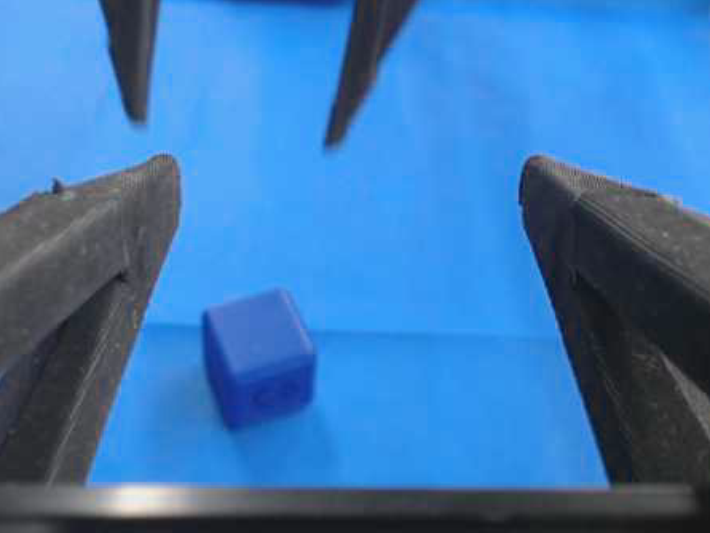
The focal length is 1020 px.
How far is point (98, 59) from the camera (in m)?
0.622
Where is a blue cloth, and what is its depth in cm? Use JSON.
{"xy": [611, 66], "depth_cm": 65.7}
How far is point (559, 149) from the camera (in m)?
0.595
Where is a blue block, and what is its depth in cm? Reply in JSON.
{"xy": [257, 342], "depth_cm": 41.9}
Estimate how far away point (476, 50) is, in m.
0.657
